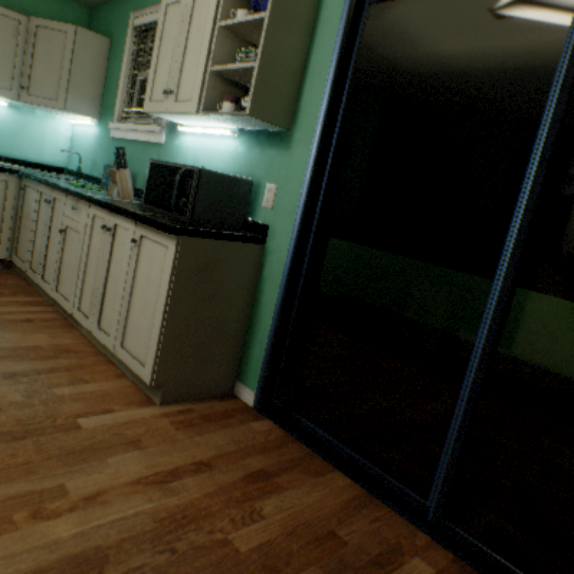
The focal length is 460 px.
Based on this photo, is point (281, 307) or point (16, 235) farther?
point (16, 235)

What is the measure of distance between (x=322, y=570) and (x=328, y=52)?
83.5 inches

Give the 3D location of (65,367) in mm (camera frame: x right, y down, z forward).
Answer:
(-1193, 424, 2368)

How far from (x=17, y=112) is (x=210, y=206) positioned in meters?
2.89

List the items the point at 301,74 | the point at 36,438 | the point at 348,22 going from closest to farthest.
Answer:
the point at 36,438, the point at 348,22, the point at 301,74

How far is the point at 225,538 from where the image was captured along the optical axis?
1543mm

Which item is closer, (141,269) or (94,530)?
(94,530)

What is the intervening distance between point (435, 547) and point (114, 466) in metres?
1.21

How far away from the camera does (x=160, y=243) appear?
2.15 meters

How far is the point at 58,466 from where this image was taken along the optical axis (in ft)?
5.36

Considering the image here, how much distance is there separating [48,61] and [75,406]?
3069mm

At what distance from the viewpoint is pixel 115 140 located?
143 inches

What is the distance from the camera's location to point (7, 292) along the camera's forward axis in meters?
3.25

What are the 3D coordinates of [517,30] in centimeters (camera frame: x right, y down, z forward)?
(131, -150, 275)

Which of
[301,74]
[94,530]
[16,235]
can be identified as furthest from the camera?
[16,235]

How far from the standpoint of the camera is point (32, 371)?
7.32ft

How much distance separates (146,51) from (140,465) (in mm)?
3237

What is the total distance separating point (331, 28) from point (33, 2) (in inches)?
126

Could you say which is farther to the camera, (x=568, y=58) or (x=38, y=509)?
(x=568, y=58)

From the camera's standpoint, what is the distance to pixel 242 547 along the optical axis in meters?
1.53

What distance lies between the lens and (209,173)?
7.30ft

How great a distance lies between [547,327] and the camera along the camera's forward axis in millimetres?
9222

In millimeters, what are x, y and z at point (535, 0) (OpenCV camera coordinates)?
(1228, -1444, 2372)
